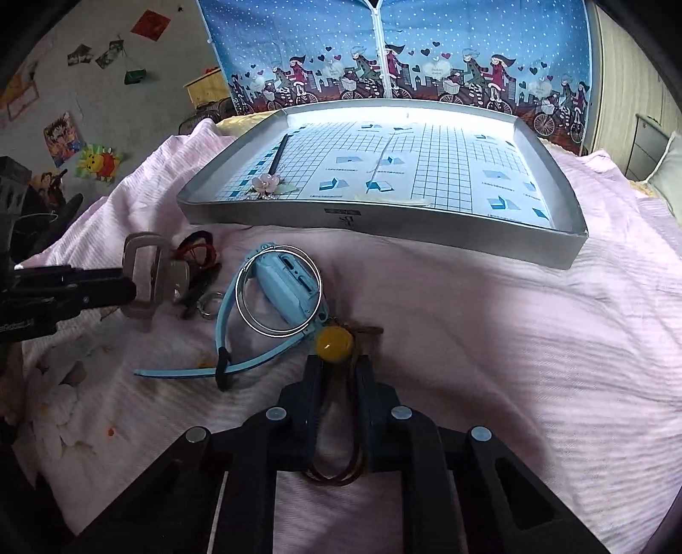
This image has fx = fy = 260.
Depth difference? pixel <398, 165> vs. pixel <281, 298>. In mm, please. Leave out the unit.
88
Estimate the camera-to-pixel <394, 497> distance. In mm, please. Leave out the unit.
77
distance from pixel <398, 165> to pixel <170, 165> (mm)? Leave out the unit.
316
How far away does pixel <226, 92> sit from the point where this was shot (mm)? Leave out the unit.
1018
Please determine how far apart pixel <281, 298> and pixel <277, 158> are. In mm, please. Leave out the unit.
217
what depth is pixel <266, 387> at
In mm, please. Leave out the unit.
120
